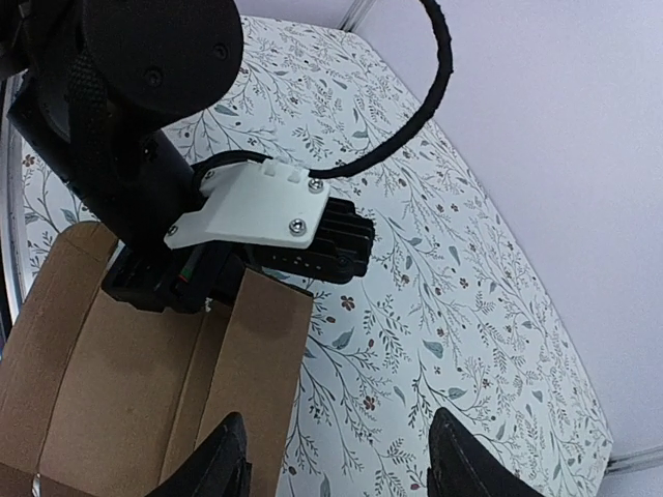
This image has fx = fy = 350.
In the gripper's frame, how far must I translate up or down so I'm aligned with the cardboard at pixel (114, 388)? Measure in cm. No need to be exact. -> down by 9
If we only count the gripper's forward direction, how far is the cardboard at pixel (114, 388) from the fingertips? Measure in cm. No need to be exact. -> 8
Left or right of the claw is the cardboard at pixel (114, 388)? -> left
